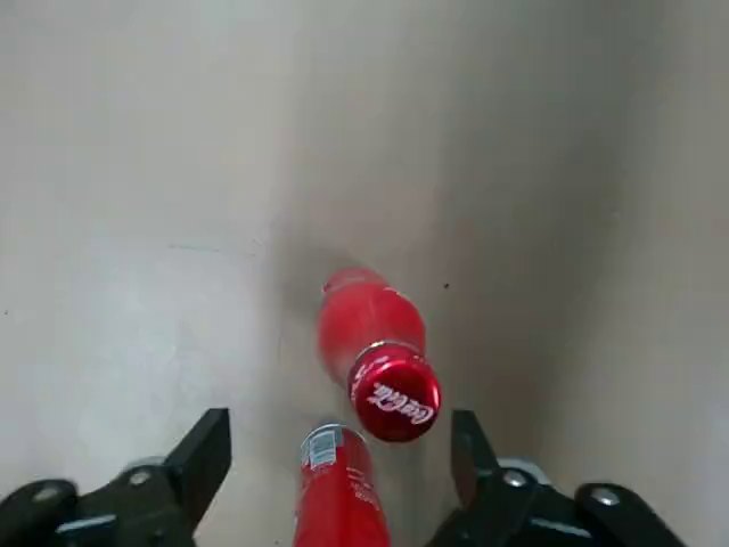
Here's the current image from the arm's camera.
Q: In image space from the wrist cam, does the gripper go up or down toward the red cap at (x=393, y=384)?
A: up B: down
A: A
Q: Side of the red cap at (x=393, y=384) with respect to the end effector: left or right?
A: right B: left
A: A
